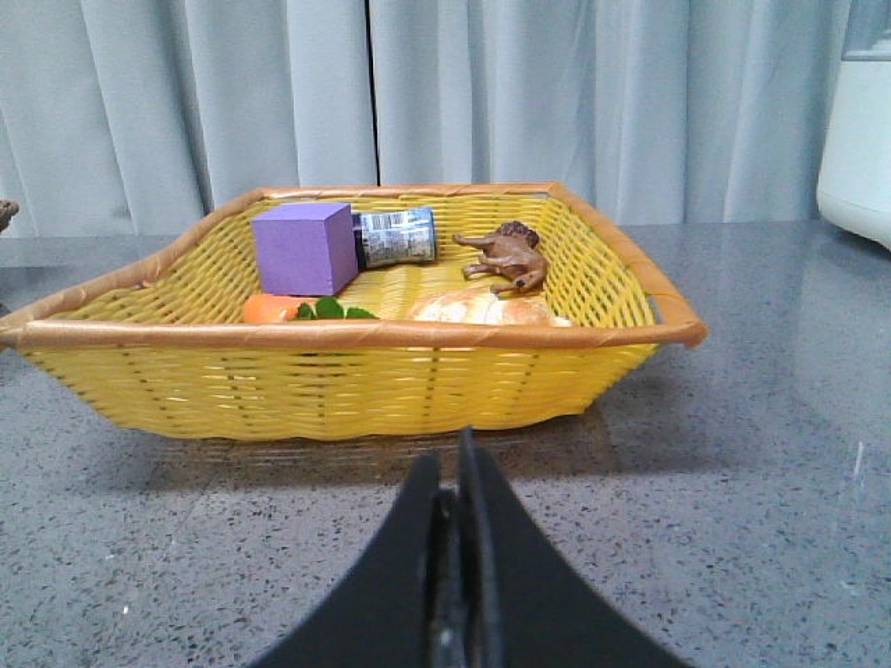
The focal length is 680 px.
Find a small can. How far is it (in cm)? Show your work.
Pixel: (397, 234)
Endpoints: (357, 242), (435, 233)
Apparent size = √((435 - 357)² + (242 - 233)²) = 79 px
True size ≈ 6.7 cm
Depth = focal length × true size / apparent size = 680 × 6.7 / 79 = 57.7 cm
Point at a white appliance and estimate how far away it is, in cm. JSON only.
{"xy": [858, 112], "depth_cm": 60.3}
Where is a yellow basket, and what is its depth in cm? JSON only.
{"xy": [348, 376], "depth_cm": 27.9}
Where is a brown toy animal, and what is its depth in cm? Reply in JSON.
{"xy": [507, 256], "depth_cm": 52.9}
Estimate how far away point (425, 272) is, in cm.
58.1
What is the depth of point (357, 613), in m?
0.070
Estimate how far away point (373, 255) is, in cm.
57.9
